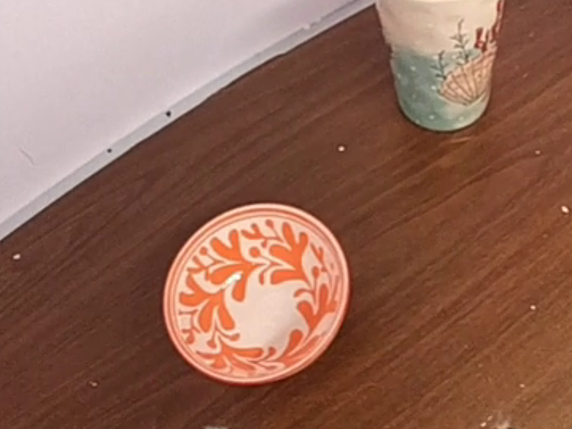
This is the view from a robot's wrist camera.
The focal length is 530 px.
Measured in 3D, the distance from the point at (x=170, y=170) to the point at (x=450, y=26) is 264 millimeters.
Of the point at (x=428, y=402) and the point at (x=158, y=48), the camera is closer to the point at (x=428, y=402).
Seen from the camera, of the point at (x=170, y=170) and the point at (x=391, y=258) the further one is the point at (x=170, y=170).
